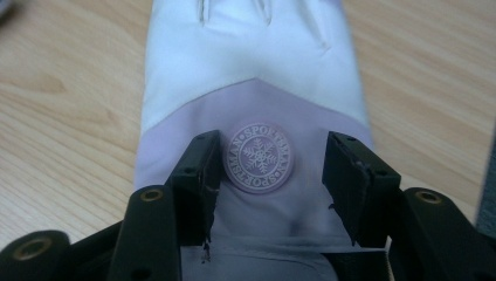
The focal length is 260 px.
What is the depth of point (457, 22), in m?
0.180
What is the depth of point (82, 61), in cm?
14.7
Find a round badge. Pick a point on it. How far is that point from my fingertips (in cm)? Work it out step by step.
Where the fingertips would meet: pixel (267, 155), depth ≈ 11.2 cm
Round badge: pixel (259, 151), depth ≈ 9.4 cm
Forward = object depth - fingertip depth = 9.4 - 11.2 = -1.8 cm
Right of the fingertips ≈ -0.5 cm
Down from the fingertips ≈ -0.2 cm
Total distance = sqrt(forward^2 + right^2 + down^2) = sqrt((-1.8)^2 + (-0.5)^2 + (-0.2)^2) = 1.9 cm
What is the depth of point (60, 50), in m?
0.149
